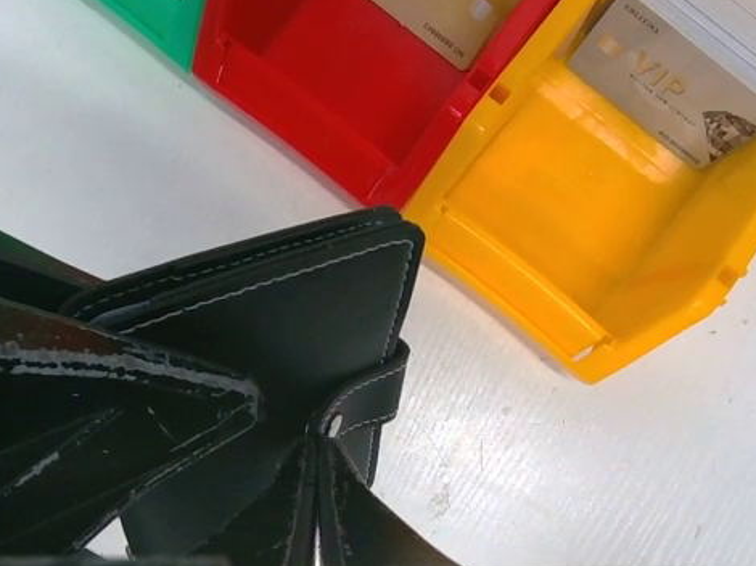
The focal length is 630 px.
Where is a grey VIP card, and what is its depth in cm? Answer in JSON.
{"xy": [634, 58], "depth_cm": 28.1}
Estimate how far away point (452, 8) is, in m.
0.296
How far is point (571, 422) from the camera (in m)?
0.319
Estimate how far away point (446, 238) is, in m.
0.278
